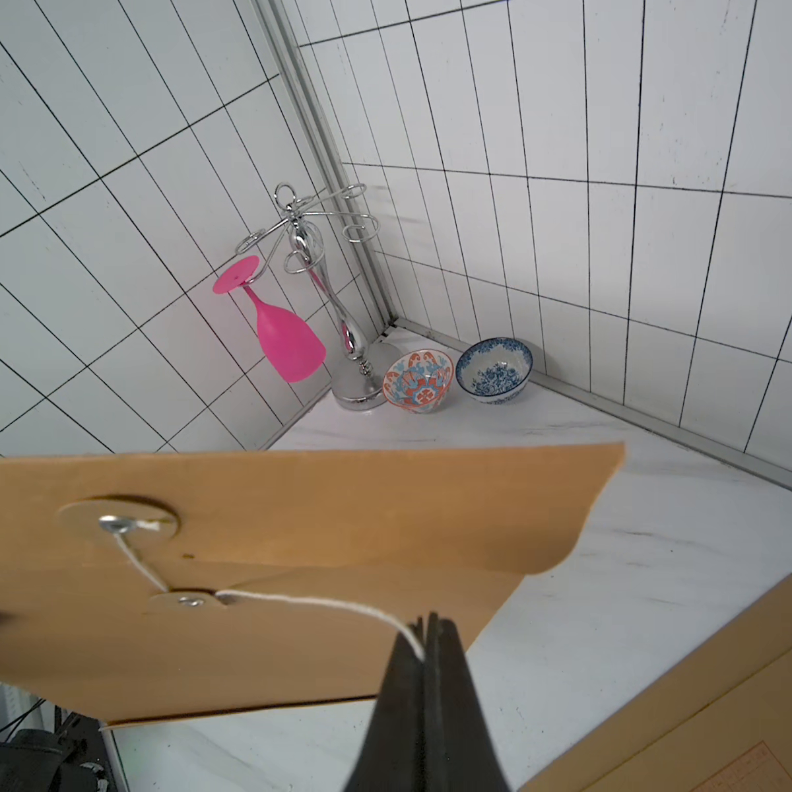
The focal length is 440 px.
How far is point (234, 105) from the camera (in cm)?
65.0
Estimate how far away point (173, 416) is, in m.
0.733
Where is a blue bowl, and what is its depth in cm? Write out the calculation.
Pixel: (492, 369)
Edges: (456, 370), (530, 370)
Apparent size = 530 - 456 = 74 px
Real size ≈ 11.9 cm
Depth = focal length · real size / apparent size = 440 · 11.9 / 74 = 70.8 cm
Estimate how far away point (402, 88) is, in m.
0.569
